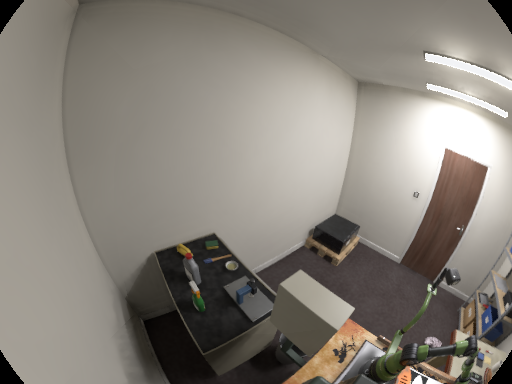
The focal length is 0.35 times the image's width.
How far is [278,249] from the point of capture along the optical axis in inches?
92.47

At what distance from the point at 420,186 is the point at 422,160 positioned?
38.0 centimetres

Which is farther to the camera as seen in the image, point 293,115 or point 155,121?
point 293,115

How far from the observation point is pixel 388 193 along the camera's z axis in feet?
7.62

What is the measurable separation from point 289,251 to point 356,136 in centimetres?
213.3

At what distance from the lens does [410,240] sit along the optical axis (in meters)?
2.06

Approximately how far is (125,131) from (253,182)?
112.5cm

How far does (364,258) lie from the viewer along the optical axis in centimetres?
244.2

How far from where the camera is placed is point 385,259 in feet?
7.78

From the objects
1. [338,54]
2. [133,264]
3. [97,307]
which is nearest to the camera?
[97,307]

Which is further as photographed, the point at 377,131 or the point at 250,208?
the point at 377,131

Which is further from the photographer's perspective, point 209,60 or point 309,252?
point 309,252

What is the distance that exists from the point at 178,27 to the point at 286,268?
108.89 inches

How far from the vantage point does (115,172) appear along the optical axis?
87.6 cm

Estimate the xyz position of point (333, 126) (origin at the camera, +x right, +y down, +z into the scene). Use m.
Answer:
(1.036, -0.875, 2.164)

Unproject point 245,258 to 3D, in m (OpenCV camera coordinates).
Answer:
(-0.120, 0.757, 1.968)

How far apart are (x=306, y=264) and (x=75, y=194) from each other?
267.3cm

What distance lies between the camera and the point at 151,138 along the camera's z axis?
3.149 feet

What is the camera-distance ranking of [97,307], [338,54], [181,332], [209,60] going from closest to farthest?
[97,307] < [209,60] < [181,332] < [338,54]

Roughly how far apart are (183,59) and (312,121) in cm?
146.9

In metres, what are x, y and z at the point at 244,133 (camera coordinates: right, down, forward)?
(-0.091, -0.463, 1.381)

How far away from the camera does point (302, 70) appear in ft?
4.89

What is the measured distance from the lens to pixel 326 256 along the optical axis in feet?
8.30
